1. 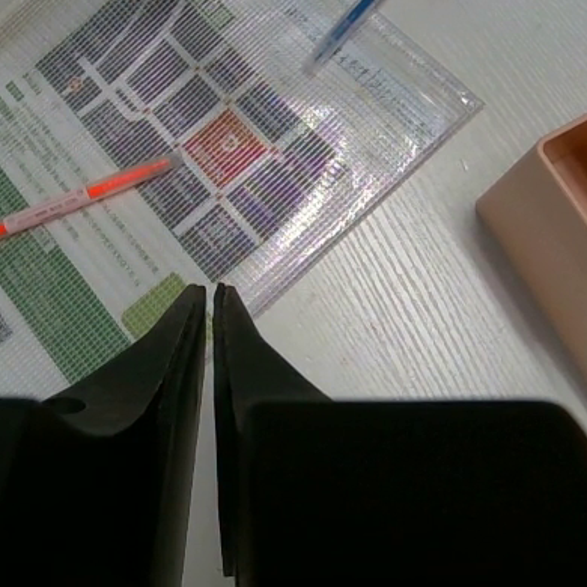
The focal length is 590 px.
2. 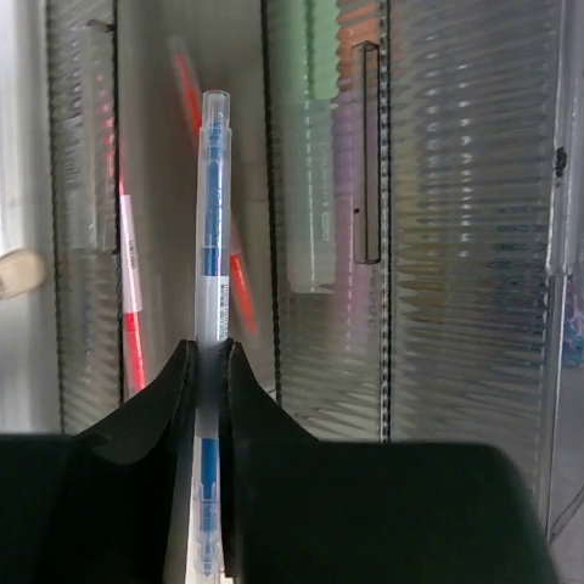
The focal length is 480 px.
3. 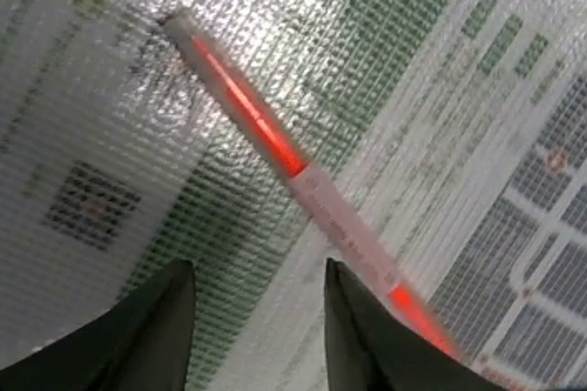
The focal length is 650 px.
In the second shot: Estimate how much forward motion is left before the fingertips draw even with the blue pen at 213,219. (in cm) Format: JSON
{"estimate_cm": 2.7}

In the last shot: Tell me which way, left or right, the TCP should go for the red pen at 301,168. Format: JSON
{"estimate": "right"}

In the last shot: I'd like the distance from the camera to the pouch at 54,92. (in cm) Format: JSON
{"estimate_cm": 16.8}

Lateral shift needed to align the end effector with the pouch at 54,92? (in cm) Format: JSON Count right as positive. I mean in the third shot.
{"right_cm": -5.4}

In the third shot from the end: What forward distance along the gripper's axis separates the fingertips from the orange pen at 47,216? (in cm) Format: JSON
{"estimate_cm": 12.5}

